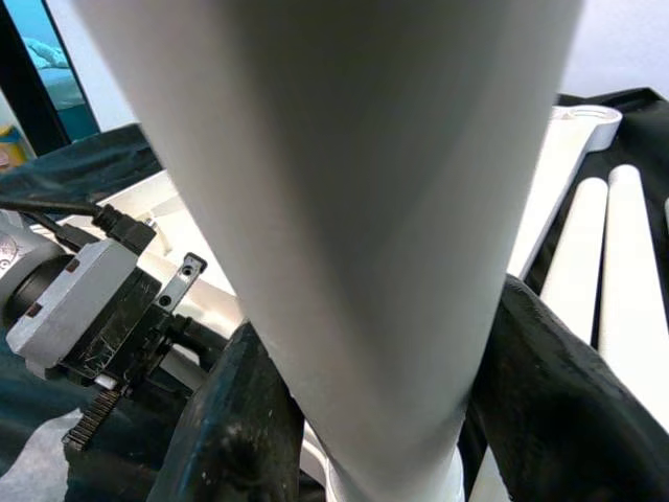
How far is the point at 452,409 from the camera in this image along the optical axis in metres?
0.069

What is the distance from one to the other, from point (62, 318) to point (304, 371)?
0.475ft

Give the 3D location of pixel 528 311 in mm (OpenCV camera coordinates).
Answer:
(32, 12, 67)

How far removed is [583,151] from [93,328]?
1.418ft

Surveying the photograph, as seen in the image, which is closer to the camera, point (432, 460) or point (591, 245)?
point (432, 460)

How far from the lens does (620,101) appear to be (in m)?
0.486

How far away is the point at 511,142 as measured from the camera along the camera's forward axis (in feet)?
0.178

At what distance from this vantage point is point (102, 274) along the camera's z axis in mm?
176

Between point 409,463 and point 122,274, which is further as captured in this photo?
point 122,274

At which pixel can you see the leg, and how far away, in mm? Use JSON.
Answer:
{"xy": [365, 209], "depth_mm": 53}

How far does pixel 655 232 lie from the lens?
312mm

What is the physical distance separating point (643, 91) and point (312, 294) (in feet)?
1.902

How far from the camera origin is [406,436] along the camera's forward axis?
67mm

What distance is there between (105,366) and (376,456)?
0.149m

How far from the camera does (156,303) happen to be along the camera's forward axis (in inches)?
7.68

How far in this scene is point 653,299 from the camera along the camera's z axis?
227 millimetres

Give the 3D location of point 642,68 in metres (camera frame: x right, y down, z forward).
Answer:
(0.404, -0.219, 0.543)

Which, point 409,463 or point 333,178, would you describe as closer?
point 333,178
